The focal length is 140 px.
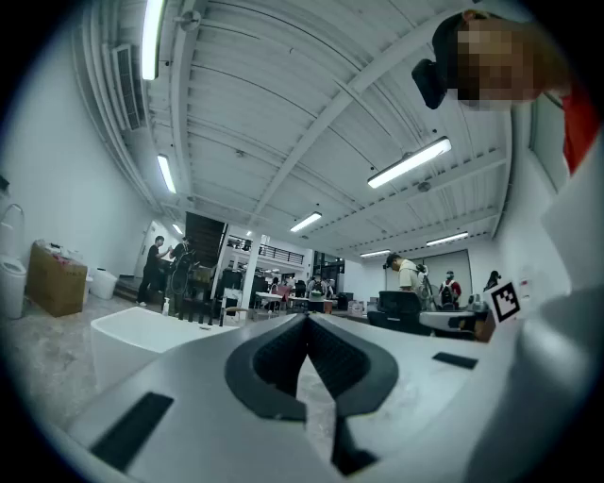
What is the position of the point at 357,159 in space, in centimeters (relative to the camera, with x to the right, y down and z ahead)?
(80.0, -123.4, 188.8)

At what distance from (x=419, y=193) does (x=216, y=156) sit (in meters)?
3.570

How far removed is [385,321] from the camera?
3.082 feet

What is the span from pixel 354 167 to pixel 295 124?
3.592 feet

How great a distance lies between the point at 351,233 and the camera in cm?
433.2

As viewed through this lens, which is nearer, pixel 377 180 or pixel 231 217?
pixel 377 180

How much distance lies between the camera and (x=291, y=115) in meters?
1.384

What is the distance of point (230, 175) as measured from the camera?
8.185ft

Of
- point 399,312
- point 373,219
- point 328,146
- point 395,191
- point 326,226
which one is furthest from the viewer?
point 326,226

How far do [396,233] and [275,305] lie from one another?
172.39 inches

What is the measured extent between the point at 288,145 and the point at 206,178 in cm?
203.1

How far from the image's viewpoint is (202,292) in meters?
3.200

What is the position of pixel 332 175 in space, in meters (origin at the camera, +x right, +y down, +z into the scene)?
(0.495, -1.137, 2.287)

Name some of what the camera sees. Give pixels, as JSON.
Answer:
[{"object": "tub", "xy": [142, 336]}]

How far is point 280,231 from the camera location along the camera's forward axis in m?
4.737

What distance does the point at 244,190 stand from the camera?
291.0 cm

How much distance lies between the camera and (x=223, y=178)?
8.449 ft

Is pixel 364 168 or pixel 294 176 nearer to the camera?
pixel 364 168
